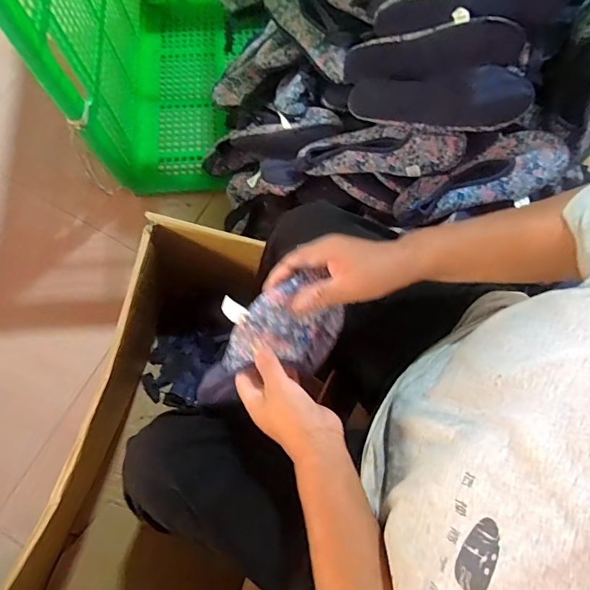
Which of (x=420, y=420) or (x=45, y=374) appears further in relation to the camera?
(x=45, y=374)

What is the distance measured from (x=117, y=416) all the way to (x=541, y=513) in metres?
0.863

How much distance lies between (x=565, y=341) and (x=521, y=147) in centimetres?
50.6

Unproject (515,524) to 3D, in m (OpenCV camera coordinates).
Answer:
(0.122, 0.127, 0.252)

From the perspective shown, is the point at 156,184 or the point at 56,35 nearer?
the point at 56,35

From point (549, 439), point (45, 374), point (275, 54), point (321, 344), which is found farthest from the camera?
point (45, 374)

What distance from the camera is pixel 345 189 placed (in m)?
0.813

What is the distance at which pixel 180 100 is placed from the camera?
1102mm

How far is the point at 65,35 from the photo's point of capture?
0.727 meters

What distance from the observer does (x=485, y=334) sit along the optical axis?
0.417m

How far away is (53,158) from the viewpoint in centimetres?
102.6

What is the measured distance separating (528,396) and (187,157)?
3.061ft

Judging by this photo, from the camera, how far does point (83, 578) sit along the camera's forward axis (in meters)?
0.879

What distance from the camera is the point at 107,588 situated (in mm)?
882

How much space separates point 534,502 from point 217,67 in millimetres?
1168

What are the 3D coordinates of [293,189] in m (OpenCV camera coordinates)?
(-0.003, -0.185, 0.803)

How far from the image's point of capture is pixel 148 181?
1013 millimetres

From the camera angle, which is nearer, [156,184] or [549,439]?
[549,439]

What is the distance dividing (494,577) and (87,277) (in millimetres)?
954

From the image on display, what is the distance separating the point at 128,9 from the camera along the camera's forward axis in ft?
3.445

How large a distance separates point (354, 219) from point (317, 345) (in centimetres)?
18.6

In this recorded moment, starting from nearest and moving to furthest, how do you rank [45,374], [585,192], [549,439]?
[549,439], [585,192], [45,374]

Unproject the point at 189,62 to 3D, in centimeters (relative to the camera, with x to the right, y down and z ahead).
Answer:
(-26.2, -58.0, 113.6)
